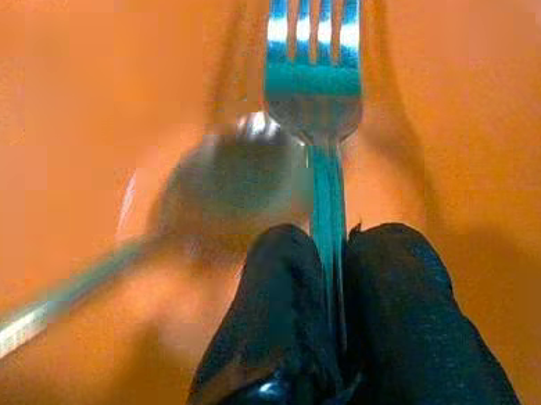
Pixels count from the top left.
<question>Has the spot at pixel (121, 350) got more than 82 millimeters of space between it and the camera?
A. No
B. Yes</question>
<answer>B</answer>
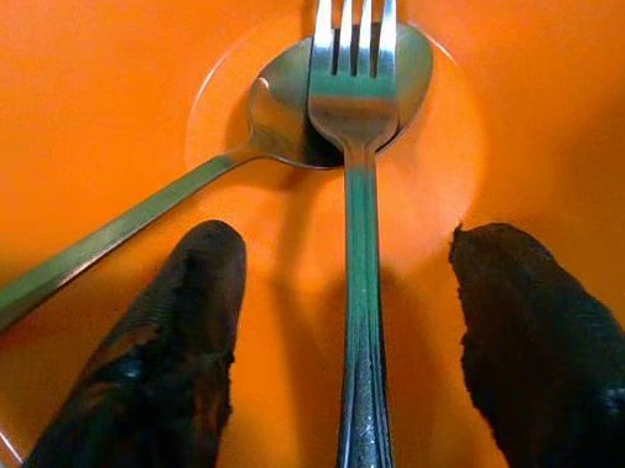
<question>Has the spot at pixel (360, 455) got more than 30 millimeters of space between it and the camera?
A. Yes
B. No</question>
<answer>A</answer>
